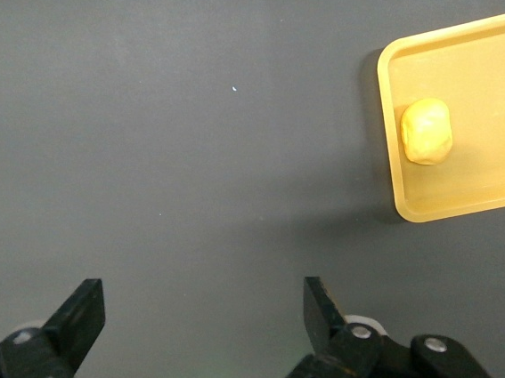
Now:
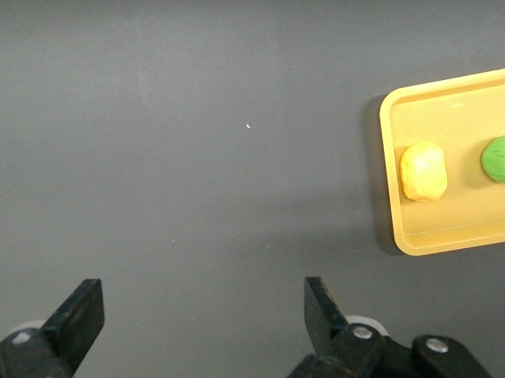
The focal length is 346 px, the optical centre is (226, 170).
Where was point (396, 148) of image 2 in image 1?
[396, 107]
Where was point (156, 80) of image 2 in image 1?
[132, 42]
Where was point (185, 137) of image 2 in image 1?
[167, 103]
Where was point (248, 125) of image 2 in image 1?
[234, 88]
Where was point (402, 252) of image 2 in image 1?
[404, 219]
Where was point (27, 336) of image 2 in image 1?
on the gripper
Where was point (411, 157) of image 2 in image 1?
[412, 116]
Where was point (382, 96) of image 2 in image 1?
[380, 49]
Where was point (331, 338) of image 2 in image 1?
on the gripper
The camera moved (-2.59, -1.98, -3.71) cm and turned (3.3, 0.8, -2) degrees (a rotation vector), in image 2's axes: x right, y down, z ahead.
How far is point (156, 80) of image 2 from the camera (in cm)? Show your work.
Same point in image 1: (132, 42)
Lens distortion: small
Without the rotation = (132, 42) rotated by (-3.3, -0.8, 2) degrees = (133, 61)
Shift in x = 133 - 156 = -23 px
Pixels from centre = 133 - 226 = -93 px
Depth = (focal length * move right - pixels from centre * move ahead) / shift = (346 * (-2.59) - (-93) * (-3.71)) / (-23) = (-896.14 - 345.03) / (-23) = -1241.17 / (-23) = 54.0 cm
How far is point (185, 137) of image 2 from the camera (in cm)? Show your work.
Same point in image 1: (167, 103)
Lens distortion: small
Without the rotation = (167, 103) rotated by (-3.3, -0.8, 2) degrees = (165, 121)
Shift in x = 165 - 185 = -20 px
Pixels from centre = 165 - 226 = -61 px
Depth = (focal length * move right - pixels from centre * move ahead) / shift = (346 * (-2.59) - (-61) * (-3.71)) / (-20) = (-896.14 - 226.31) / (-20) = -1122.45 / (-20) = 56.1 cm
